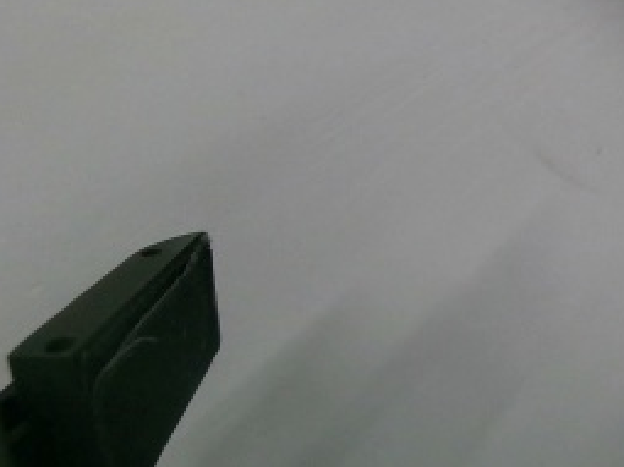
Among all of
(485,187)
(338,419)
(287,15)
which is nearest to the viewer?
(338,419)

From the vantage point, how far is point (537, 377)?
0.124 m

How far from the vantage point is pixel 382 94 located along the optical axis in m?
0.172

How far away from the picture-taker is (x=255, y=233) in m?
0.150

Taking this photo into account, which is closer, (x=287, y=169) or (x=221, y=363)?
(x=221, y=363)

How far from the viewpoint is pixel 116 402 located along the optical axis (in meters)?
0.069

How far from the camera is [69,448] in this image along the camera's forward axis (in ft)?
0.217

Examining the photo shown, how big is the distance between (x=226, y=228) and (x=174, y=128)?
4.1 centimetres

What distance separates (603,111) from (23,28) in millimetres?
198

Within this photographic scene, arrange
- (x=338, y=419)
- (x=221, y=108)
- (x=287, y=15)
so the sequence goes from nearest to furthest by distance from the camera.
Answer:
(x=338, y=419)
(x=221, y=108)
(x=287, y=15)

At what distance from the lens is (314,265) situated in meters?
0.144

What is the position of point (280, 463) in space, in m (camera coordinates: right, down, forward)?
(-0.007, 0.051, 0.121)

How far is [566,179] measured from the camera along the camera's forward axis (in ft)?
0.496

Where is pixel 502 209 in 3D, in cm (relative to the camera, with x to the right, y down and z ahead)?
(5.5, -0.7, 14.8)

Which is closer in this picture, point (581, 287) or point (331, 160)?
point (581, 287)

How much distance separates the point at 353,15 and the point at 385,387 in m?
0.133

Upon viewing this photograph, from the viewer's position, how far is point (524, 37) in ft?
0.596

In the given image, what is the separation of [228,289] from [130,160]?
0.053m

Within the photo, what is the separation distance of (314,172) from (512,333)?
72 millimetres

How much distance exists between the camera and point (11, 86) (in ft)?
0.596

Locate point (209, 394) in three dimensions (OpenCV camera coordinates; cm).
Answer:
(-2.3, 3.8, 12.9)

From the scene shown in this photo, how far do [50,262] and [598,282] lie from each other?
0.145m
